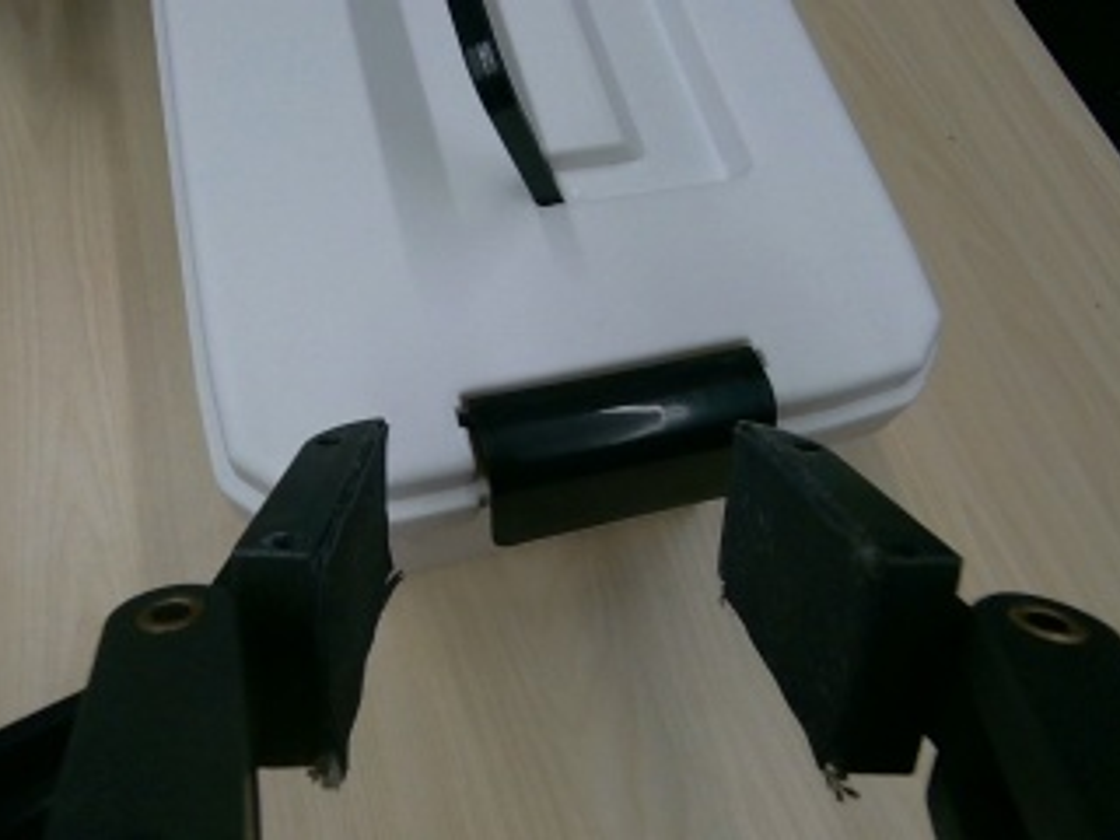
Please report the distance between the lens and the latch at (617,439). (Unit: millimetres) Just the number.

164

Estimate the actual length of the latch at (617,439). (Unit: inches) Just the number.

2.7

